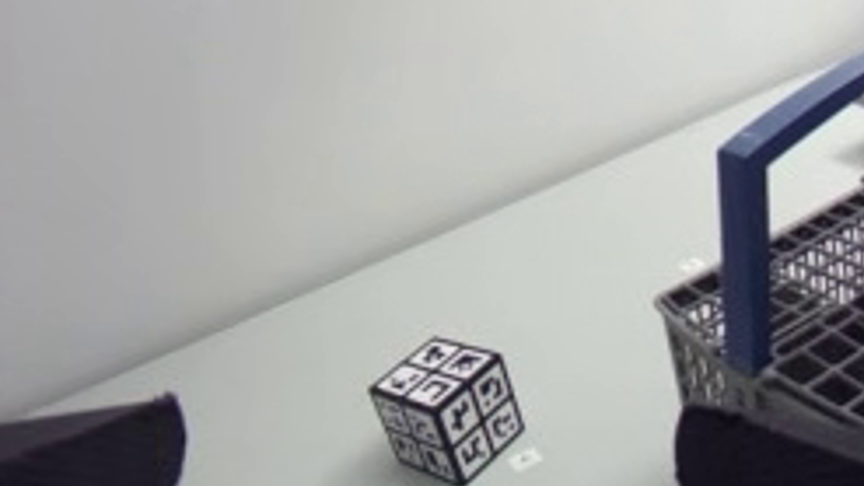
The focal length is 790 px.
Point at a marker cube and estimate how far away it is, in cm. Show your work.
Location: (445, 410)
Endpoints: (410, 357), (490, 463)
Apparent size = √((490 - 410)² + (463 - 357)²) = 133 px
Actual size ≈ 8.1 cm
Depth = focal length × actual size / apparent size = 790 × 8.1 / 133 = 48.1 cm
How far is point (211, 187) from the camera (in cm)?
74.5
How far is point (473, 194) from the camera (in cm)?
84.0
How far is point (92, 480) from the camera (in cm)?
7.4
